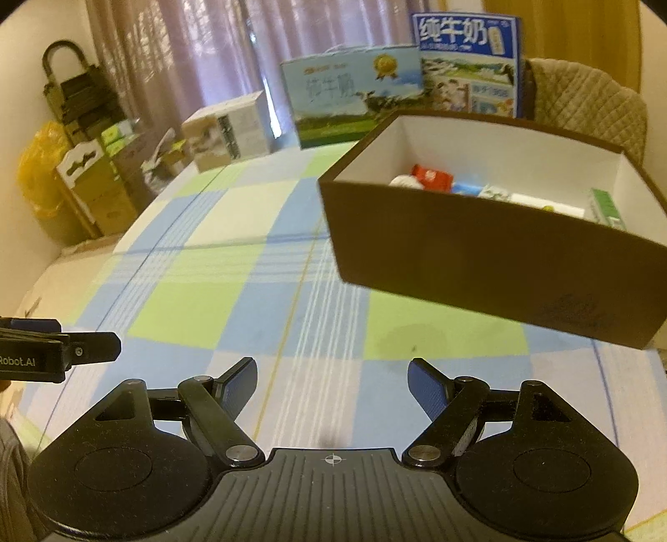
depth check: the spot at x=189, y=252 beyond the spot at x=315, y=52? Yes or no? no
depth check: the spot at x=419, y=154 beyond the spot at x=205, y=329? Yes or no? yes
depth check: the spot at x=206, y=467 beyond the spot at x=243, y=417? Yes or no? no
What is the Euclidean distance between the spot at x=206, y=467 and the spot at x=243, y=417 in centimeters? about 20.5 centimeters
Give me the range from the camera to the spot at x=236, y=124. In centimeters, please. about 57.8 centimeters
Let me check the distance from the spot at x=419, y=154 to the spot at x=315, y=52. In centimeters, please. about 123.8 centimeters
